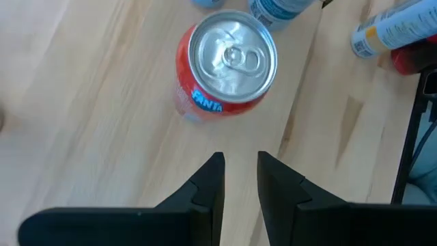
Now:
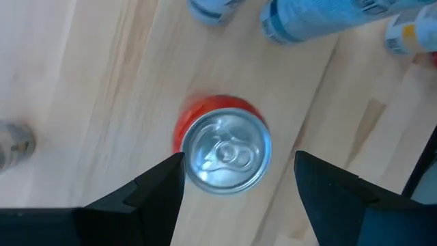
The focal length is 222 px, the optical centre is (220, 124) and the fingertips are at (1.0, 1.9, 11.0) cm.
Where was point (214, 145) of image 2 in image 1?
[220, 49]
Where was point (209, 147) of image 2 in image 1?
[215, 49]
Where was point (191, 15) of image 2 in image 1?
[186, 3]
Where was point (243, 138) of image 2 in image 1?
[247, 42]
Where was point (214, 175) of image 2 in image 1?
[225, 82]
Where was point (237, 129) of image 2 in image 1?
[240, 34]
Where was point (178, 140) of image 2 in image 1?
[184, 45]
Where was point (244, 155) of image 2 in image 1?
[251, 56]
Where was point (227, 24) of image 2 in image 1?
[219, 7]
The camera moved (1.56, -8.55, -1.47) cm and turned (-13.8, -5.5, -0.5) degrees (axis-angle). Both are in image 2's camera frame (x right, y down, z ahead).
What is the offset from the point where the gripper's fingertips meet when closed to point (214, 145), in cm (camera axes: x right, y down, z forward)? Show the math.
Same point in image 1: (220, 49)
Lens distortion: small
Without the rotation = (220, 49) rotated by (13.8, 5.5, 0.5) degrees = (244, -18)
Shift in y = -18 − 145 = -163 px
Pixels from centre = -18 − 124 = -142 px
Depth = (focal length × move down − pixels from centre × move ahead) / shift = (222 × (-8.55) − (-142) × (-1.47)) / (-163) = (-1898.1 − 208.74) / (-163) = -2106.84 / (-163) = 12.9 cm
Right of the camera = (x − centre x) × depth / focal length = (214 − 220) × 12.9 / 222 = -0.3 cm
Down from the camera = (y − centre y) × depth / focal length = (145 − 124) × 12.9 / 222 = 1.2 cm
From the fingertips = (right, down, depth) − fingertips = (-0.3, 1.2, 12.9) − (1.0, 1.9, 11.0) = (-1.3, -0.7, 1.9) cm
Between the fingers? no
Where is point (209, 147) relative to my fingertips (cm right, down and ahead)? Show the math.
Same point in image 1: (215, 49)
Lens distortion: small
Without the rotation = (215, 49) rotated by (13.8, 5.5, 0.5) degrees = (238, -18)
Shift in y = -18 − 147 = -165 px
Pixels from centre = -18 − 124 = -142 px
Depth = (focal length × move down − pixels from centre × move ahead) / shift = (222 × (-8.55) − (-142) × (-1.47)) / (-165) = (-1898.1 − 208.74) / (-165) = -2106.84 / (-165) = 12.8 cm
Right of the camera = (x − centre x) × depth / focal length = (209 − 220) × 12.8 / 222 = -0.6 cm
Down from the camera = (y − centre y) × depth / focal length = (147 − 124) × 12.8 / 222 = 1.3 cm
From the fingertips = (right, down, depth) − fingertips = (-0.6, 1.3, 12.8) − (1.0, 1.9, 11.0) = (-1.6, -0.6, 1.8) cm
Between the fingers? no
